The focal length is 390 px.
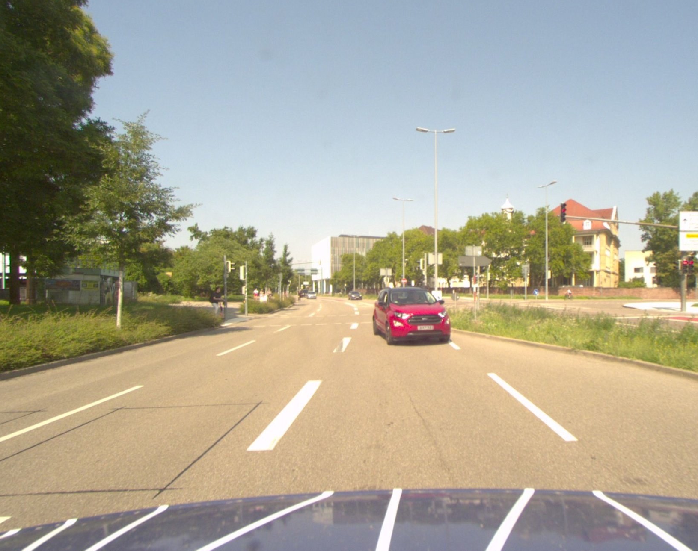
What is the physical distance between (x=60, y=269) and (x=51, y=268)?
694mm

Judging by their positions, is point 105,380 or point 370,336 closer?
point 105,380

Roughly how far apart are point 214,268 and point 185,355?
38518 mm

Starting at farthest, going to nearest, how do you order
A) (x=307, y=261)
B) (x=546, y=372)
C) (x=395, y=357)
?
(x=307, y=261)
(x=395, y=357)
(x=546, y=372)

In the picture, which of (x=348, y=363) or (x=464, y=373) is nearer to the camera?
(x=464, y=373)

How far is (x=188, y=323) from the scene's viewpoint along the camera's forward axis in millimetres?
15246

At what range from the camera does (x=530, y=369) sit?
747 cm

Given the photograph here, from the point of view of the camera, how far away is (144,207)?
1300cm

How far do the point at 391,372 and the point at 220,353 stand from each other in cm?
546

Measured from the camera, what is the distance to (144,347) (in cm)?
1253

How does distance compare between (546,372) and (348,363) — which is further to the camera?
(348,363)

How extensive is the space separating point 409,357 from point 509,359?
2344 mm

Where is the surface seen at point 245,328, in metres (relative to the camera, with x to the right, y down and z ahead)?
(-4.53, 2.47, 18.45)

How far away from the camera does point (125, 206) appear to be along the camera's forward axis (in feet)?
40.9

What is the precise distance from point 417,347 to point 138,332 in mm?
8565

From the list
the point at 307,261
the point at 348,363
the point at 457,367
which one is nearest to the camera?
the point at 457,367

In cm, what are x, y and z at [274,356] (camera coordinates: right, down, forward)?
(-183, 211, 1034)

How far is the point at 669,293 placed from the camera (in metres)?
66.9

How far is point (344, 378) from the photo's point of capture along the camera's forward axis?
745cm

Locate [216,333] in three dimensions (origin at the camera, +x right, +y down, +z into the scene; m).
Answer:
(-5.23, 2.42, 16.69)

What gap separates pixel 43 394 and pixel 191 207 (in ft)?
27.0

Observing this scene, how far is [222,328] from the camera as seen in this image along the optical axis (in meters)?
18.5

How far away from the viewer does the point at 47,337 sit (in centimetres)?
985
